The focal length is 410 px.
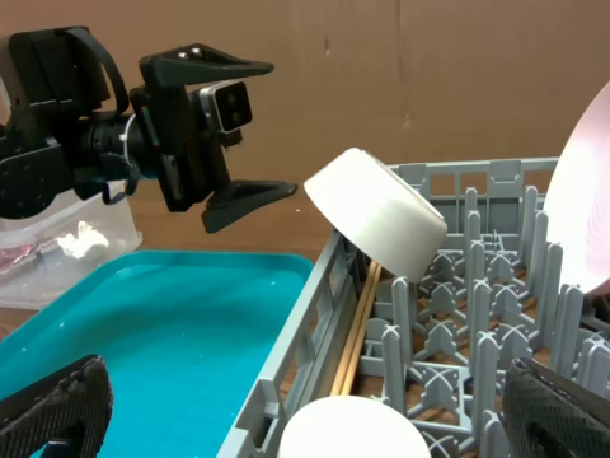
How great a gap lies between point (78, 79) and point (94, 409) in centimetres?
31.2

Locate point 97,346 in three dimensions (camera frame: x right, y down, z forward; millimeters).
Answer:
(-211, 120, 417)

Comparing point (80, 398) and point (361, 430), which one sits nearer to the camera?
point (80, 398)

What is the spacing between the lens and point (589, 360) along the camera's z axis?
20.5 cm

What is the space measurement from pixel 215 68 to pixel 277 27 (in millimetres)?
341

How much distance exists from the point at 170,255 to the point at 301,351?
34.2cm

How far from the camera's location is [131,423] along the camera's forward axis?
12.75 inches

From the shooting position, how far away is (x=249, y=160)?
0.693 m

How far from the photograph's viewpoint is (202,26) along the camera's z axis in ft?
2.003

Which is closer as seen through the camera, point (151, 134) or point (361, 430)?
point (361, 430)

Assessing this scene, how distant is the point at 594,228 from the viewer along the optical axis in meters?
0.328

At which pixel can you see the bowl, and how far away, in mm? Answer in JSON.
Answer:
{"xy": [379, 210], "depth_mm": 272}

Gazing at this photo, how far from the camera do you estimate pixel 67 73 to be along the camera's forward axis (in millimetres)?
319

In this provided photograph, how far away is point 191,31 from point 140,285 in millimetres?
387

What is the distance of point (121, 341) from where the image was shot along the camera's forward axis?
420 mm

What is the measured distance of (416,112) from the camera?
0.565m

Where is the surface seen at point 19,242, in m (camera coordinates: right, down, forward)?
(-0.315, 0.015, 0.451)

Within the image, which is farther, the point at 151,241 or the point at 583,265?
the point at 151,241
